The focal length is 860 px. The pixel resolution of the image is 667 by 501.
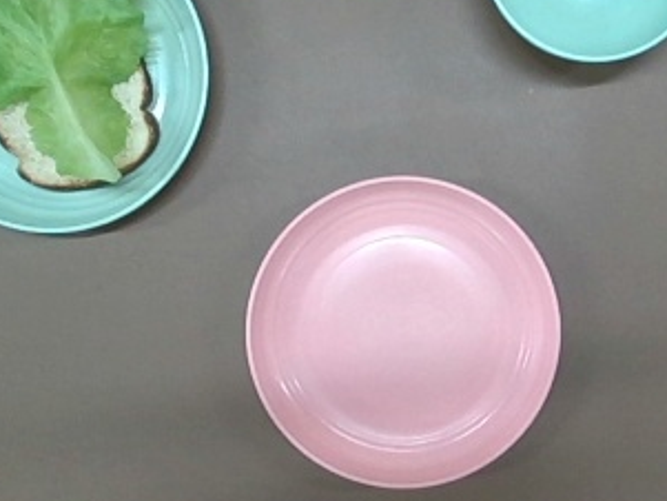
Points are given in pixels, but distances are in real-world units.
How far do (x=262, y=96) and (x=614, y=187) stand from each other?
238 mm

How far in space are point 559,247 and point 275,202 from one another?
0.618 feet

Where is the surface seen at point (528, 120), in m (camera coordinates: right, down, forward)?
(0.128, -0.085, 0.552)

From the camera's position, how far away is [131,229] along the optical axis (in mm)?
579

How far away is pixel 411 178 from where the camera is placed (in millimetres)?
538

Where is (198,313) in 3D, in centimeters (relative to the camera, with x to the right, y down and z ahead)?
(-8.8, 4.2, 57.7)

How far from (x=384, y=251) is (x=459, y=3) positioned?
6.63 inches

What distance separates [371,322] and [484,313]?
74 mm

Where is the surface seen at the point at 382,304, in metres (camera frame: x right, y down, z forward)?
(0.033, 0.036, 0.564)

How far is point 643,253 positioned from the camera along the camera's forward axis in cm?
54.9

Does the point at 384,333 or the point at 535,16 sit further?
the point at 384,333

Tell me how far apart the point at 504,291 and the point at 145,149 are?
0.247 meters

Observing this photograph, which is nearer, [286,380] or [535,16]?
[535,16]

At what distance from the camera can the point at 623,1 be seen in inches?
20.72

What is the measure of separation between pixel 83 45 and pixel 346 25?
0.538 feet

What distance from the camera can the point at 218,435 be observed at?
0.579 m

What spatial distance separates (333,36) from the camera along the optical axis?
56.1 cm

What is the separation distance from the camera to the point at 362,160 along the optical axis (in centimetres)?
56.4

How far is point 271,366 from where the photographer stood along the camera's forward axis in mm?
559

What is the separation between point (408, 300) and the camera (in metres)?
0.563
